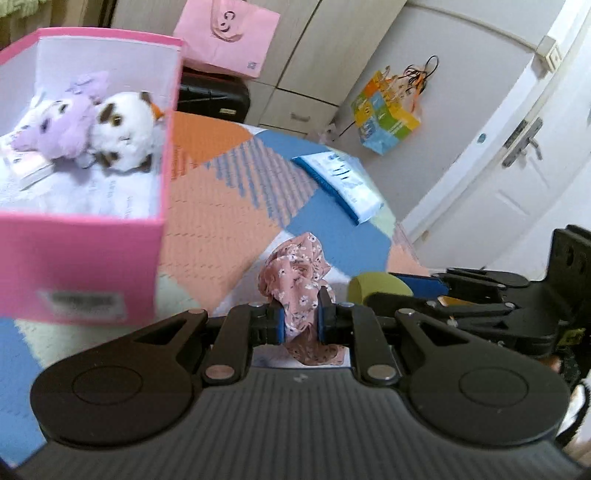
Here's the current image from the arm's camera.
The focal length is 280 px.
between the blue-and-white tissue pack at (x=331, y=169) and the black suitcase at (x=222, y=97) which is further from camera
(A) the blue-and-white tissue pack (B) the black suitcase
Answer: (B)
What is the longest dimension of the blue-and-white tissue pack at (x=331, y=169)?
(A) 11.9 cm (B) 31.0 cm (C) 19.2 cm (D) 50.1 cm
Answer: (A)
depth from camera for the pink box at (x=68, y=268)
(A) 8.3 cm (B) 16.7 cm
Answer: (A)
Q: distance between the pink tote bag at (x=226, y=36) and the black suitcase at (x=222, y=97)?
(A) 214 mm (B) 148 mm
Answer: (A)
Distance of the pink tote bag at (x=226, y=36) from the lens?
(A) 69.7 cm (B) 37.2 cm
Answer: (A)
